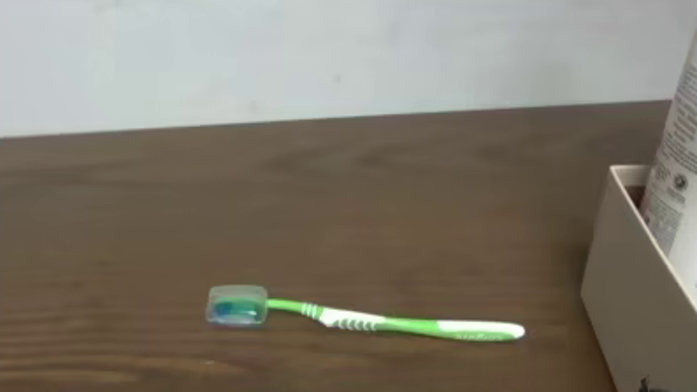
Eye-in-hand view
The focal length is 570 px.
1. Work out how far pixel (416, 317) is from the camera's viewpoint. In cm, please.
Close to 34.9 cm.
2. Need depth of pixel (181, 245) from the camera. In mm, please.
Around 421 mm.
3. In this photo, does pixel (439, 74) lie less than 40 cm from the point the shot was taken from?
no
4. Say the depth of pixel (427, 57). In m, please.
Close to 0.585 m.
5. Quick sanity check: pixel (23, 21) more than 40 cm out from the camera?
yes
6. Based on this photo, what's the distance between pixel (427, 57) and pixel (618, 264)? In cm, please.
Straight line: 34.1 cm.
